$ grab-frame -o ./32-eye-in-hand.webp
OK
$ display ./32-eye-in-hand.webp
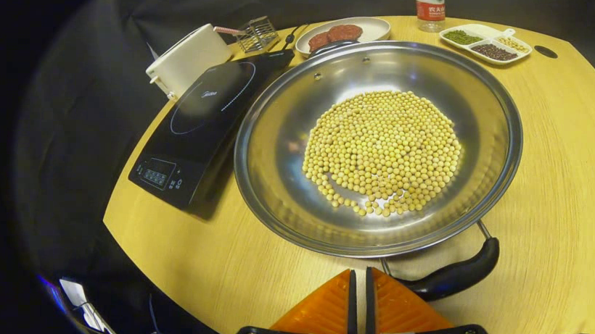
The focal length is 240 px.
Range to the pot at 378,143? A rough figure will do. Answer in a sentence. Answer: From the viewpoint of this photo, the pot at 378,143 is 226 mm away.
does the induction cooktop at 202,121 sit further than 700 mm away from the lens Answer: No.
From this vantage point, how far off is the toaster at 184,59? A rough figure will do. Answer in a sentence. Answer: As far as I can tell, the toaster at 184,59 is 474 mm from the camera.
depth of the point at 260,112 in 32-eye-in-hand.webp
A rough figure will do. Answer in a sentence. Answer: The distance from the camera to the point at 260,112 in 32-eye-in-hand.webp is 249 mm.
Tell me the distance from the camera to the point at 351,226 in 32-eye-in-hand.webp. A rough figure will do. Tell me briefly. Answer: The depth of the point at 351,226 in 32-eye-in-hand.webp is 191 mm.
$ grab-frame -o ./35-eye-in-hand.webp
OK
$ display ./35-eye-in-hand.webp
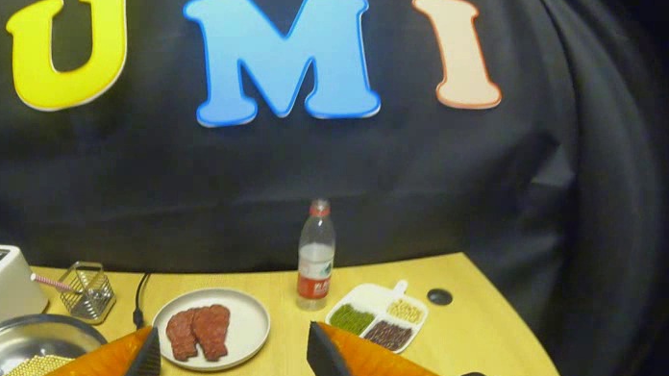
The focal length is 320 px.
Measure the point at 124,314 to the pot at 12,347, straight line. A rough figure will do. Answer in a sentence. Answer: Taking depth into account, the point at 124,314 and the pot at 12,347 are 241 mm apart.
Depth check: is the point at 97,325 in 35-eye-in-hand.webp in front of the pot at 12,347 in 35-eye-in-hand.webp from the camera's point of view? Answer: No.
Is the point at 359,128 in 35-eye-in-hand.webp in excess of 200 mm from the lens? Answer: Yes.
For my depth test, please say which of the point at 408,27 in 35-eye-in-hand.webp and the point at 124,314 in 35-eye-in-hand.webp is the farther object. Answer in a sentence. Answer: Comparing the point at 408,27 in 35-eye-in-hand.webp with the point at 124,314 in 35-eye-in-hand.webp, the object at greater depth is the point at 408,27 in 35-eye-in-hand.webp.
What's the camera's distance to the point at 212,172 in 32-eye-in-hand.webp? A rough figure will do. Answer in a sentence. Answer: The distance between the camera and the point at 212,172 in 32-eye-in-hand.webp comes out to 282 mm.
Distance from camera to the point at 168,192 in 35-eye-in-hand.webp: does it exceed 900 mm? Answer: No.
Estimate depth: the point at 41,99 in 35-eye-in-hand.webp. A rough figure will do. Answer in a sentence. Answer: The estimated depth of the point at 41,99 in 35-eye-in-hand.webp from the camera is 376 mm.
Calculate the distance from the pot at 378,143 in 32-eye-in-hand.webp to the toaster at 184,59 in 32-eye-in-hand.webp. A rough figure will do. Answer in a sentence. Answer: The 3D distance between the pot at 378,143 in 32-eye-in-hand.webp and the toaster at 184,59 in 32-eye-in-hand.webp comes to 526 mm.
